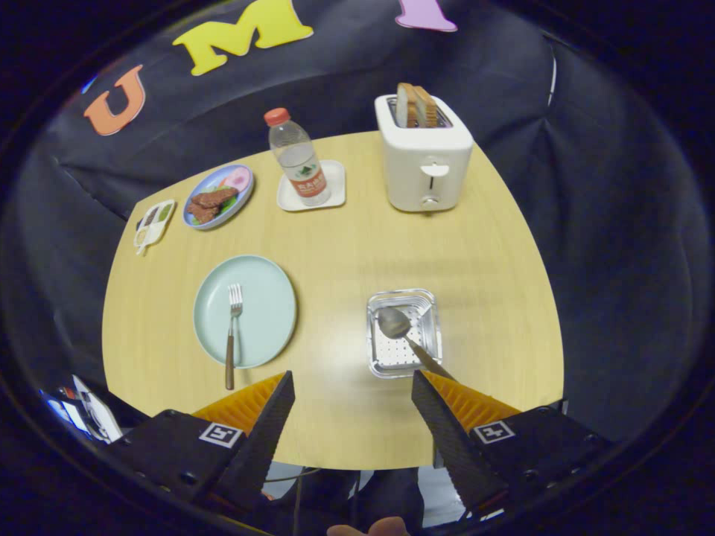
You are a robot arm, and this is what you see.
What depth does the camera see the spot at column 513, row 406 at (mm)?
236
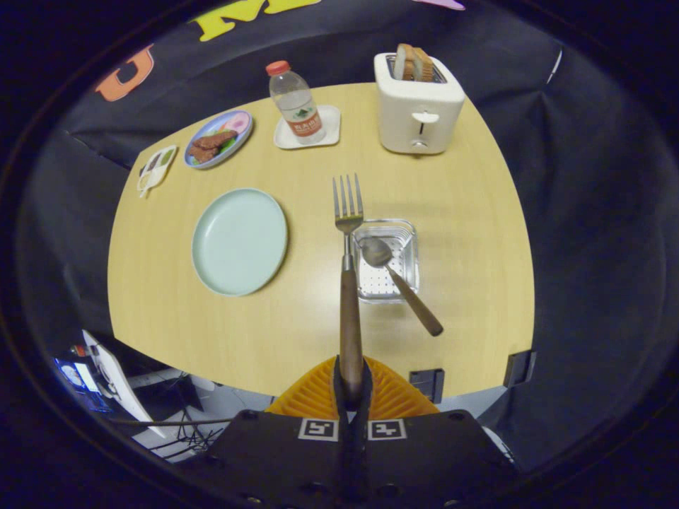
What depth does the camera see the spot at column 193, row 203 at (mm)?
420
